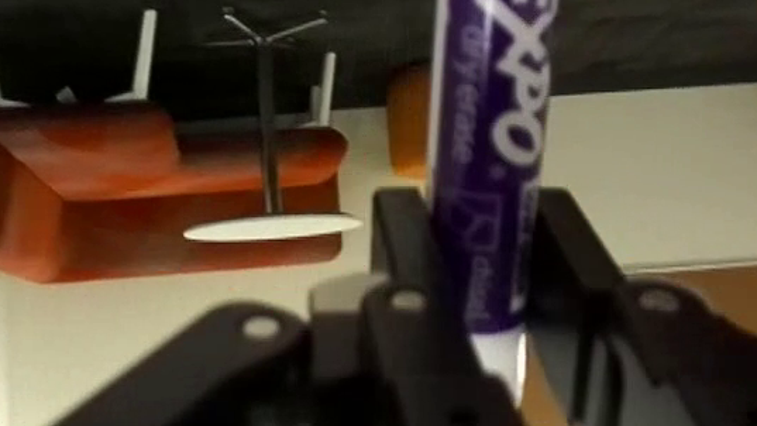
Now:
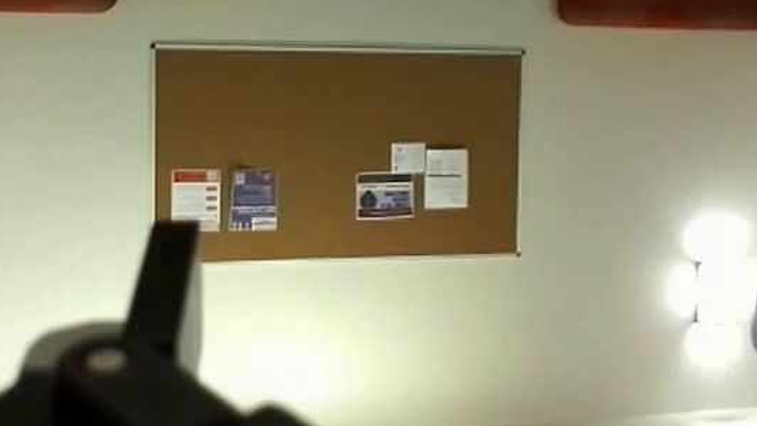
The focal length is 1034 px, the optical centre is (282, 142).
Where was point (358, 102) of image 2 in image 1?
hidden
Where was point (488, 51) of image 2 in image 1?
[739, 263]
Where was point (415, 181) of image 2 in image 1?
hidden
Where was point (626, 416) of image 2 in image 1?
out of view
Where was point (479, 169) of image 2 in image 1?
hidden
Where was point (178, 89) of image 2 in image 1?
hidden
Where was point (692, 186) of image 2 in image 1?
out of view
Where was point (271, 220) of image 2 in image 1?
out of view
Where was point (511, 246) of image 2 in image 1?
out of view
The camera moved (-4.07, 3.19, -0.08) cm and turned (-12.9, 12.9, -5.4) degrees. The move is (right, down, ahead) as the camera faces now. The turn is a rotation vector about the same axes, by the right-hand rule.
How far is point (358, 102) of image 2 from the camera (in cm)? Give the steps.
Match in image 1: hidden, so can't triangulate
Depth by eye: about 487.6 cm
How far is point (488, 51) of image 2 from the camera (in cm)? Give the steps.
Match in image 1: (739, 263)
Lens distortion: small
Without the rotation = (739, 263) rotated by (12.9, -12.9, 5.4) degrees = (479, 57)
Parallax in x = 479 - 488 = -9 px, too small to triangulate
Depth by eye: about 499.9 cm
